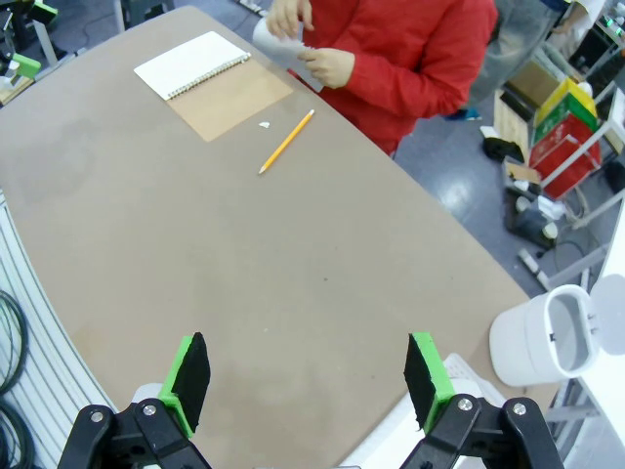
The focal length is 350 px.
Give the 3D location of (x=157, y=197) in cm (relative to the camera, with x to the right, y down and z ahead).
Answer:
(-24.2, -7.1, 51.3)

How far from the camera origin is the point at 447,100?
0.650 m

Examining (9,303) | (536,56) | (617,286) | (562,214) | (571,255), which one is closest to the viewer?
(617,286)

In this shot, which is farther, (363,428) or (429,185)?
(429,185)

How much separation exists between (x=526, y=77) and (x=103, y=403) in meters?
3.111

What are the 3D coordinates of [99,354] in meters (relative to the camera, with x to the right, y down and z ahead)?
(-0.292, 0.151, 0.406)

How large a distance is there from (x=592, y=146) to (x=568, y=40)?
163.7cm

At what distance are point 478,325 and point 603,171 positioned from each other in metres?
3.054

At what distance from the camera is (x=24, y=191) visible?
0.472 metres

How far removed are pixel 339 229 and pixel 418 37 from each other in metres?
0.416

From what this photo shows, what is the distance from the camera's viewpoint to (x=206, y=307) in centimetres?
46.2

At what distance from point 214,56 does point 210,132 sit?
8.66 inches

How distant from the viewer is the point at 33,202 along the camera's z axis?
0.468 metres

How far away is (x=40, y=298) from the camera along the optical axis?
0.536 m

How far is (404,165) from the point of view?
1786mm

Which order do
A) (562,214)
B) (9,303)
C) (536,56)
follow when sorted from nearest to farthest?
(9,303) < (562,214) < (536,56)

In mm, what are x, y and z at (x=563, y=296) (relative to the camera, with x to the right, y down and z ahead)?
(381, 81, 440)

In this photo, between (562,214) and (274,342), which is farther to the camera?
(562,214)

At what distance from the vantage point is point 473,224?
172.3 centimetres

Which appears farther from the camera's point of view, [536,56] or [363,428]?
[536,56]

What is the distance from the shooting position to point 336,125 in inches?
24.89

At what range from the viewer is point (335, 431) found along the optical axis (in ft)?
1.392

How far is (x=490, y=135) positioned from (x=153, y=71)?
2.079m
